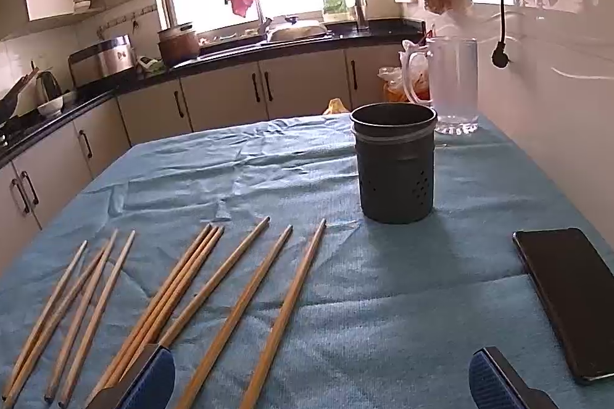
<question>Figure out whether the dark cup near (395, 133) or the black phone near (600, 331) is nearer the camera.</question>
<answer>the black phone</answer>
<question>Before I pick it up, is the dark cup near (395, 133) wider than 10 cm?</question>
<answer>no</answer>
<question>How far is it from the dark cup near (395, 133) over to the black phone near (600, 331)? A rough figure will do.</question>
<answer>23 cm</answer>
